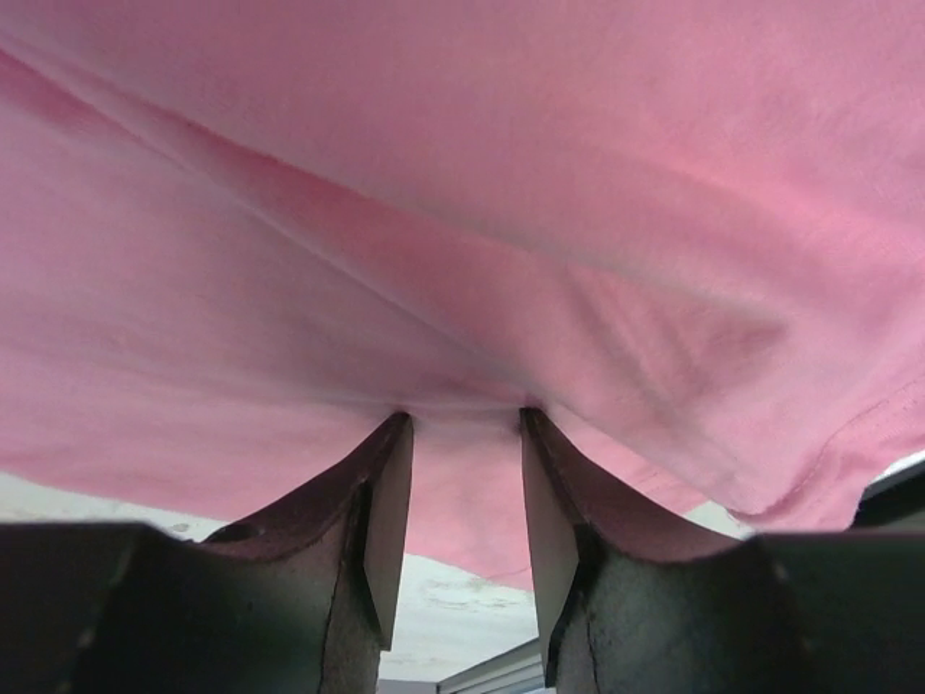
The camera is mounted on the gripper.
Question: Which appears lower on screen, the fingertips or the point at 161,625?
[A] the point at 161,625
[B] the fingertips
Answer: A

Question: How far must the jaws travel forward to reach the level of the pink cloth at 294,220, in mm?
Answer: 7 millimetres

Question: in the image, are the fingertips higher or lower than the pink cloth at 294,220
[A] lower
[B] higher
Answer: A

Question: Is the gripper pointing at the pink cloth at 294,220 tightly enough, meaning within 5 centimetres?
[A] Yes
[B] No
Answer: B

